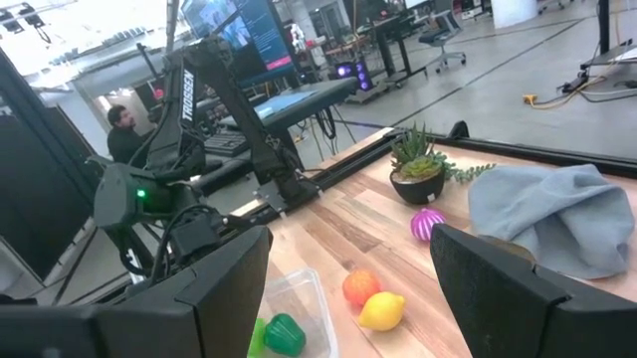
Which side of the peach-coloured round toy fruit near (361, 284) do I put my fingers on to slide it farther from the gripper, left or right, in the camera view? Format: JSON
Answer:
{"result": "left"}
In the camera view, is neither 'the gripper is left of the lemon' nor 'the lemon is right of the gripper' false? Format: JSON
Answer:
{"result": "yes"}
